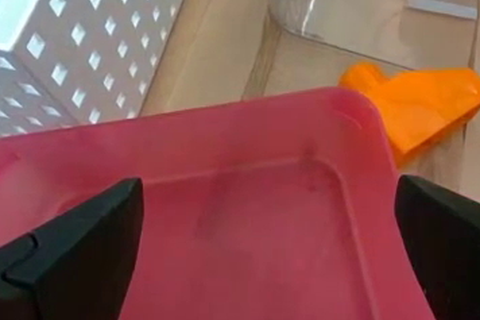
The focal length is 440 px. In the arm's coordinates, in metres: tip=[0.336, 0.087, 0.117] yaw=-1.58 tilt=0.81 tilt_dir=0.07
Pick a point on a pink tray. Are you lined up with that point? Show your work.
Pink tray: at (273, 276)
Going straight down, the gripper lands at: (275, 267)
Offset right in the picture ≈ -0.001 m
Offset up in the picture ≈ -0.005 m
Picture right, in the arm's axes = (cos(yaw), sin(yaw)) = (cos(-1.58), sin(-1.58)) = (-0.009, -1.000)
Picture up, in the arm's axes = (-sin(yaw), cos(yaw)) = (1.000, -0.009)
Move = offset right × picture right + offset up × picture up = -0.001 × (-0.009, -1.000) + (-0.005) × (1.000, -0.009) = (-0.005, 0.001) m
New position = tip + move = (0.336, 0.087) + (-0.005, 0.001) = (0.331, 0.088) m
Distance to move = √((-0.005)² + 0.001²) = 0.005 m
Lined up (within 0.02 m)? 0.005 < 0.02, so yes
